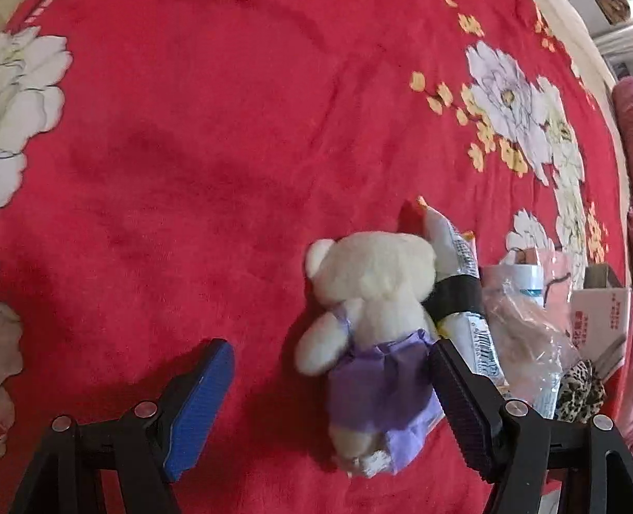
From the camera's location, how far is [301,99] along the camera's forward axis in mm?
151

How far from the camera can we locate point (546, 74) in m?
0.328

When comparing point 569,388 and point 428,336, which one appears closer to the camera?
point 428,336

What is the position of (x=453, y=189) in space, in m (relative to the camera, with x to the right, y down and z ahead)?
(0.091, -0.046, 0.199)

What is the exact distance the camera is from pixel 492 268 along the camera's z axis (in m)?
0.192

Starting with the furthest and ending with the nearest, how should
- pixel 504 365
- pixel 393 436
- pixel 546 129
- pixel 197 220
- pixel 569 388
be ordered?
pixel 546 129 > pixel 569 388 > pixel 504 365 > pixel 197 220 > pixel 393 436

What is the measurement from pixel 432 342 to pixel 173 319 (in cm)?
10.3

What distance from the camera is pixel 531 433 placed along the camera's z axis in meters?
0.058

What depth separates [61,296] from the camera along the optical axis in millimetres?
95

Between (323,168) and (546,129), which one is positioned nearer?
(323,168)

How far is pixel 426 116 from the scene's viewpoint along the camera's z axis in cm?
19.4

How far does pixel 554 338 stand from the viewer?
0.140 metres

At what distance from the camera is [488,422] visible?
66 mm

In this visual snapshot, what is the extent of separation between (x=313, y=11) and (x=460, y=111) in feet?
0.447

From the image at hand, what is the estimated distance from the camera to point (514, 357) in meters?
0.145

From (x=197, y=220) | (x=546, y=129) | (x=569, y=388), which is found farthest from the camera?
(x=546, y=129)

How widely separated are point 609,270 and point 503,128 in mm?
305

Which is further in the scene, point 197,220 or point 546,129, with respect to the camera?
point 546,129

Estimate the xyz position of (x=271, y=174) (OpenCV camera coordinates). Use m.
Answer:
(-0.020, -0.037, 0.140)

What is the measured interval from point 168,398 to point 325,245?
93 millimetres

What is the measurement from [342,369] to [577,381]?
22.8 centimetres

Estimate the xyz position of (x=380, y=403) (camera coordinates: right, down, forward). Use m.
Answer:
(0.023, 0.053, 0.107)

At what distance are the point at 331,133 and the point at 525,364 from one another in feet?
0.537
